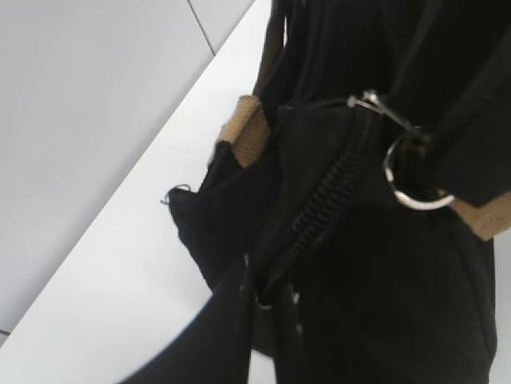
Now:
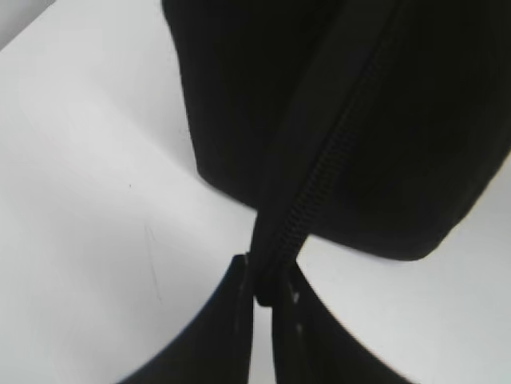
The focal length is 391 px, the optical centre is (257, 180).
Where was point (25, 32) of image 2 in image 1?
[75, 251]
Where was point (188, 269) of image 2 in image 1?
out of view
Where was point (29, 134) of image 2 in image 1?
[87, 344]
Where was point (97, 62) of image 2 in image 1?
[136, 261]
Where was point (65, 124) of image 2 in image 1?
[115, 326]
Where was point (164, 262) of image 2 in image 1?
out of view
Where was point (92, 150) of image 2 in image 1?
[141, 346]
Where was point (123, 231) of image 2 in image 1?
out of view
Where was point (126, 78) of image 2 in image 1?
[161, 270]
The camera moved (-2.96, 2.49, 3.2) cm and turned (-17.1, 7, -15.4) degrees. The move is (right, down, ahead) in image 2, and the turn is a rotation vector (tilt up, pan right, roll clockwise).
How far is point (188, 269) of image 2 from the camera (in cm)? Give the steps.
Same point in image 1: out of view, so can't triangulate
Depth by eye ≈ 25.8 cm
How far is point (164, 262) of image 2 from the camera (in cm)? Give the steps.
Same point in image 1: out of view, so can't triangulate
Depth by eye ≈ 26.1 cm
